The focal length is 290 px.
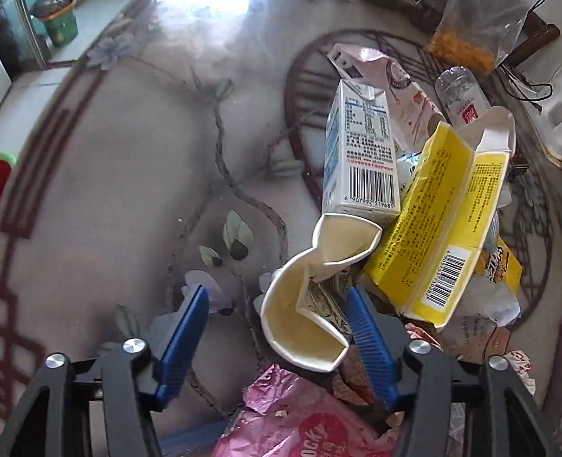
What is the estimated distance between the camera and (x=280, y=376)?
151 millimetres

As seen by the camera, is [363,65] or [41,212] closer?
[41,212]

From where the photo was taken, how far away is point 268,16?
0.950ft

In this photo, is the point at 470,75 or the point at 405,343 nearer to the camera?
the point at 405,343

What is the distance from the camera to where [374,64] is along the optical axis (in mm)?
239

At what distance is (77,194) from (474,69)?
569mm

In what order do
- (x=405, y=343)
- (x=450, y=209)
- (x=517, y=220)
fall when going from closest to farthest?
(x=405, y=343) < (x=450, y=209) < (x=517, y=220)

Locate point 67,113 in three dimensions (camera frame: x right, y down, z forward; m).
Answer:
(-0.192, -0.102, 0.188)

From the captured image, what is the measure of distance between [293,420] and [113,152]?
0.224 meters

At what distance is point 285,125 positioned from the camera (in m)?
0.228

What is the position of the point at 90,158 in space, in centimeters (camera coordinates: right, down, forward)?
(-14.8, -5.3, 18.1)

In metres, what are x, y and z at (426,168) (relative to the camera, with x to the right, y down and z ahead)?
(0.085, -0.035, 0.149)

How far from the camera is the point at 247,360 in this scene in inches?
6.39

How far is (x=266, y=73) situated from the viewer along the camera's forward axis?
0.811 ft

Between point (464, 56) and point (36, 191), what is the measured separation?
1.920 ft

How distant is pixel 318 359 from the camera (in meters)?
0.100

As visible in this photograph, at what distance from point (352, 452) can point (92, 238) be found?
22.5 centimetres

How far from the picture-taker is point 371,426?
6.23 inches

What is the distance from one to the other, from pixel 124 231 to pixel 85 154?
77 mm

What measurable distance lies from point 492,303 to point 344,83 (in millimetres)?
184

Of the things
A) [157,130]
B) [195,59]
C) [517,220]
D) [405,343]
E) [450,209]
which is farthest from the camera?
[517,220]

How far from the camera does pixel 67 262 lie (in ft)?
0.503

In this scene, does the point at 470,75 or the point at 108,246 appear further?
the point at 470,75
